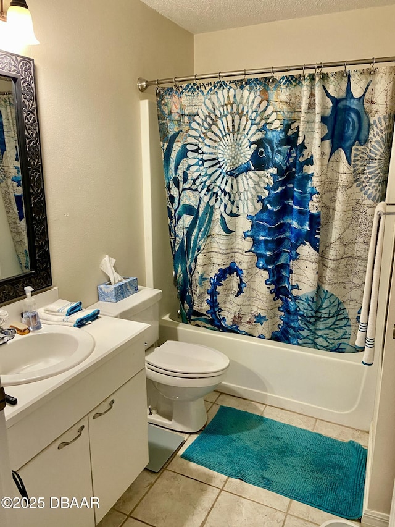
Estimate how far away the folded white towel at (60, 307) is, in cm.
180.4
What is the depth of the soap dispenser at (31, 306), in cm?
165.8
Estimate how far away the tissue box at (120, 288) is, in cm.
218.2
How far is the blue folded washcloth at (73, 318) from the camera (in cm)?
173.4
